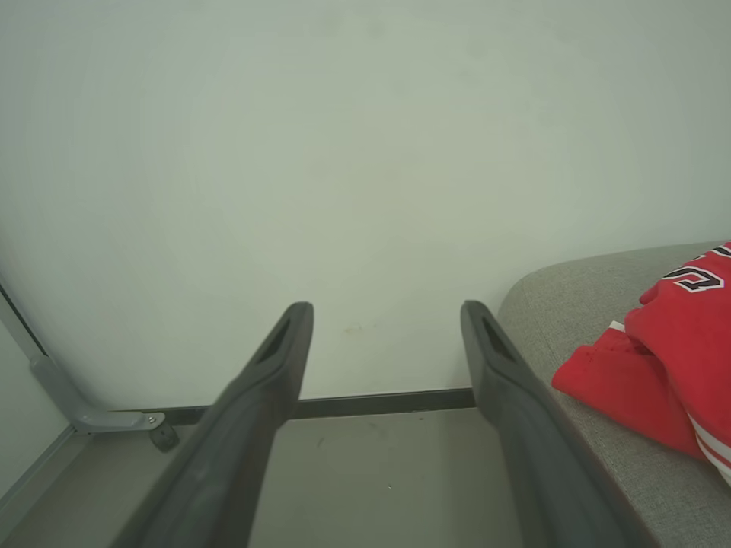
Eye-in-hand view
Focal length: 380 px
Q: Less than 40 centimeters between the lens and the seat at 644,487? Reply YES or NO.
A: YES
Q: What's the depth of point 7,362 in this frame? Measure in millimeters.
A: 716
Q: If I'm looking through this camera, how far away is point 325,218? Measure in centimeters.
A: 58.0
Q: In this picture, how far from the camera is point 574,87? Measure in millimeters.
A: 448
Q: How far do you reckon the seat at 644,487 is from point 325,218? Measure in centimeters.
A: 49.0
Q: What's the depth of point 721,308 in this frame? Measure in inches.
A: 8.1
